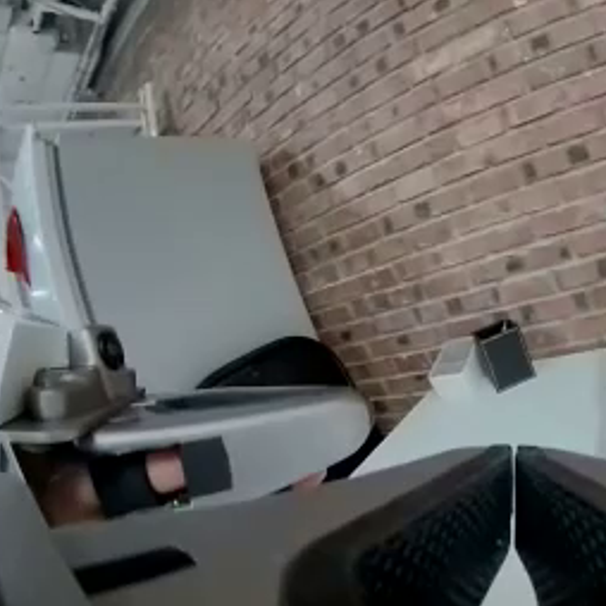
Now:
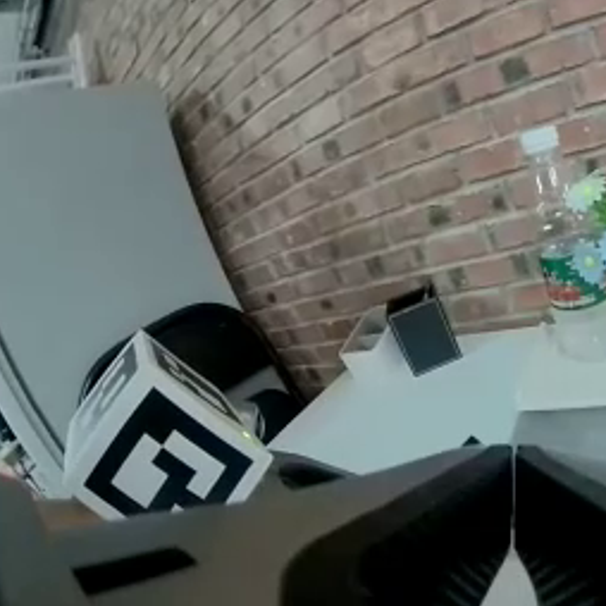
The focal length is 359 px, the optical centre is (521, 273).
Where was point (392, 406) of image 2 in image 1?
[476, 420]
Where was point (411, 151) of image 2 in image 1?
[493, 213]
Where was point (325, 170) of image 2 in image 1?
[415, 226]
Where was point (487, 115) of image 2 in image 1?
[556, 187]
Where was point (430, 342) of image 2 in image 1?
[511, 364]
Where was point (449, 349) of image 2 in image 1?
[526, 370]
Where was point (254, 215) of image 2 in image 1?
[338, 262]
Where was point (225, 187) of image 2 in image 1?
[310, 236]
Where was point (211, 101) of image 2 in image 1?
[301, 161]
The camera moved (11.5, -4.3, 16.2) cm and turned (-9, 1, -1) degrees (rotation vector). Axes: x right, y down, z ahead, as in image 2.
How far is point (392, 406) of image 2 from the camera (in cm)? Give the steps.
Same point in image 1: (476, 420)
Lens distortion: too large to triangulate
Depth ≈ 51.3 cm
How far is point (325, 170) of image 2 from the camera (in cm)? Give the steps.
Same point in image 1: (415, 226)
Lens distortion: too large to triangulate
Depth ≈ 62.3 cm
